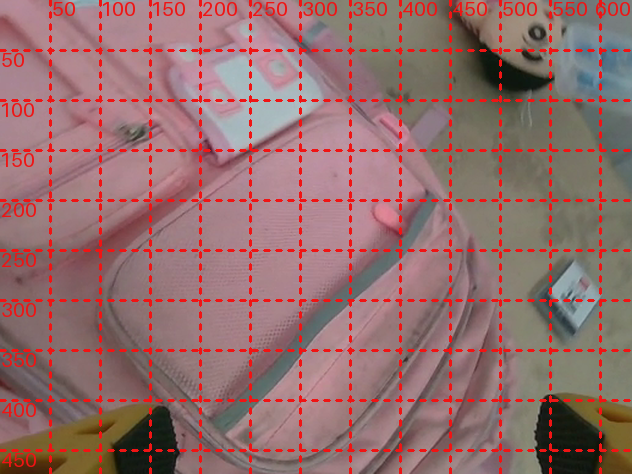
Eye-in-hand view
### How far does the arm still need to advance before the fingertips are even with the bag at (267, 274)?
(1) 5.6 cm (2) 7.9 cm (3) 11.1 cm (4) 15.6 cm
4

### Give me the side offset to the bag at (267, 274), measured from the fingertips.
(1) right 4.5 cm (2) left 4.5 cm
2

